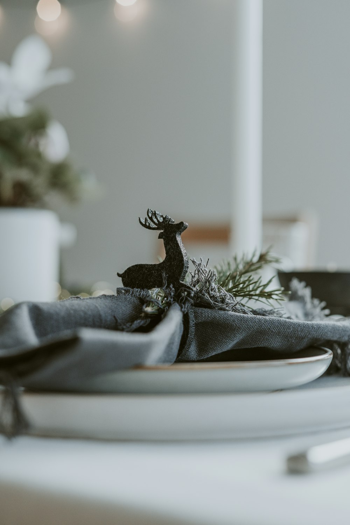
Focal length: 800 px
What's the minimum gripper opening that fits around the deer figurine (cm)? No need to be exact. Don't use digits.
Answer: Five centimetres.
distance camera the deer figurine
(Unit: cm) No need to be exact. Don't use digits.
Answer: Fifty-four centimetres.
